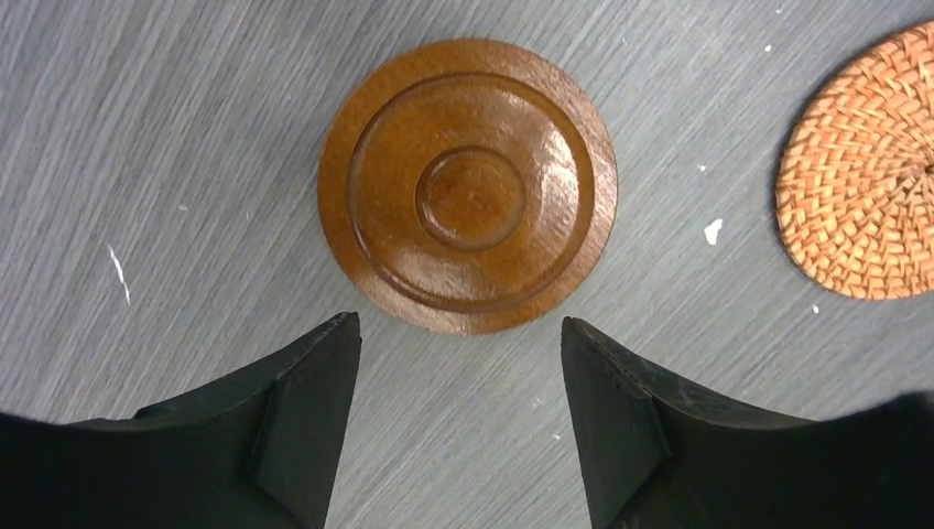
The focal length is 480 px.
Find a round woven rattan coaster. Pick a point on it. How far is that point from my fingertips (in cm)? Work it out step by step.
Where the fingertips would meet: pixel (459, 324), depth ≈ 14.9 cm
Round woven rattan coaster: pixel (854, 187), depth ≈ 18.1 cm
Forward = object depth - fingertip depth = 18.1 - 14.9 = 3.2 cm
Right of the fingertips ≈ 15.1 cm
Down from the fingertips ≈ -4.8 cm
Straight-line distance = √(forward² + right² + down²) = √(3.2² + 15.1² + (-4.8)²) = 16.2 cm
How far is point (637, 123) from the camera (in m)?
0.175
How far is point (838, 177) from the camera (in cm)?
17.8
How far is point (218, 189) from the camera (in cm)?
18.0
